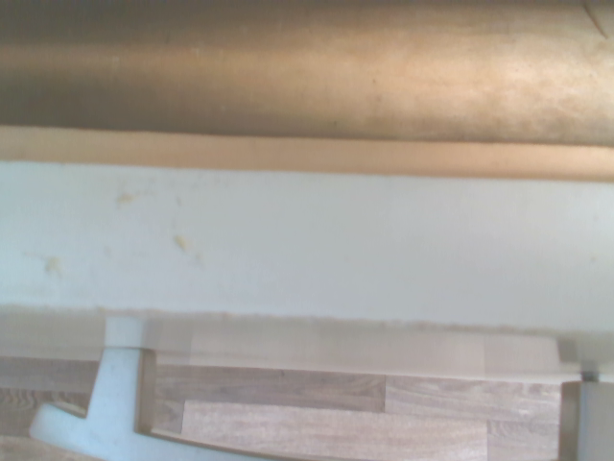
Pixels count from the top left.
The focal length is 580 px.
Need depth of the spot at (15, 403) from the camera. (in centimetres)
Its depth is about 88cm.
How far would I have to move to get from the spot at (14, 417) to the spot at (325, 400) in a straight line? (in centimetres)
Roughly 47cm.
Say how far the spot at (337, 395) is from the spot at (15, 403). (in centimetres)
It's about 48cm.
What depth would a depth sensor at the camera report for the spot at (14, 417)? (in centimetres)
About 88cm.
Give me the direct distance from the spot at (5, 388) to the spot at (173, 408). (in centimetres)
They're about 26cm apart.
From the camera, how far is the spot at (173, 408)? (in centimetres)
Looks like 88cm.
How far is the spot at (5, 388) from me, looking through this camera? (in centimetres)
That's 89cm.
